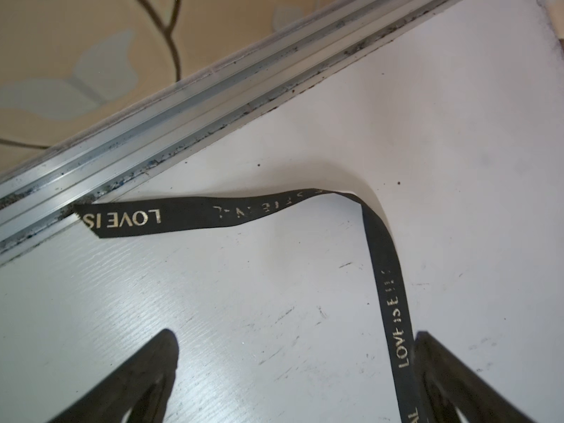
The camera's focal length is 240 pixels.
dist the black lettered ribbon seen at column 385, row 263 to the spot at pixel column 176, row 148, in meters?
About 0.211 meters.
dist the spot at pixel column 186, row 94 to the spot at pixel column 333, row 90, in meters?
About 0.138 meters.
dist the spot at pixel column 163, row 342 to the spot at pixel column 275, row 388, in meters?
About 0.157 meters.
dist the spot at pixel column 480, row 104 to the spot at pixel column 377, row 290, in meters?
About 0.213 meters.
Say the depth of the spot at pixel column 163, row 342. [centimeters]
About 8.9 centimeters.
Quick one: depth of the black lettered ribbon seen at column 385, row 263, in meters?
About 0.218 meters.
